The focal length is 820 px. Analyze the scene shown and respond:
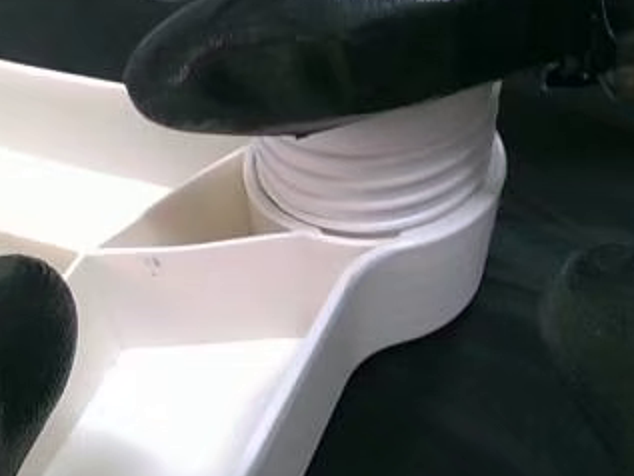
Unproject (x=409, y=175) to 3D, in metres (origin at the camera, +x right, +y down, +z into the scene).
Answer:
(0.016, -0.011, 0.141)

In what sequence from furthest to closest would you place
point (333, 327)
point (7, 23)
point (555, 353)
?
point (7, 23) → point (333, 327) → point (555, 353)

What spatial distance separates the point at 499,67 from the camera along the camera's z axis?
113 millimetres

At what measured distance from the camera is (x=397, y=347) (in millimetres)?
175

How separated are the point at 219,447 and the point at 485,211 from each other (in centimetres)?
6.6

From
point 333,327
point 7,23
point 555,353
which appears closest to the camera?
point 555,353

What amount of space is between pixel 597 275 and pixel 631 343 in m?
0.011

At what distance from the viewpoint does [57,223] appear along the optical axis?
189 millimetres

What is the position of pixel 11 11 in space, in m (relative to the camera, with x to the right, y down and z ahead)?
(-0.119, -0.089, 0.304)

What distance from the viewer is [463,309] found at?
0.554 ft

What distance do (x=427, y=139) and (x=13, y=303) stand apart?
77mm

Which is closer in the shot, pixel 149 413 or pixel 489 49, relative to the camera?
pixel 489 49

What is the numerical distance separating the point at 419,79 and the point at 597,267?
36 millimetres

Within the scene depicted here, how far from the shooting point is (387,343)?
0.535 feet

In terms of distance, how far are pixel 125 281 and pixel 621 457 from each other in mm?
96

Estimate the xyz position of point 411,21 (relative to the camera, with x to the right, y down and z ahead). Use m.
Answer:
(0.012, -0.029, 0.107)

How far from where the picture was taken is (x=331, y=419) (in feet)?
0.542

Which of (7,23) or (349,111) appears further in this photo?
(7,23)

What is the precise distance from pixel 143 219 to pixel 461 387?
0.073 m

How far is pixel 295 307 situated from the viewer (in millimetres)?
154

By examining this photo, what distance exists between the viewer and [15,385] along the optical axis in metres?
0.077

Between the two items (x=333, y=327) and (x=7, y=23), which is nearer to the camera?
(x=333, y=327)

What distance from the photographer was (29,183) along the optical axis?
0.658 ft
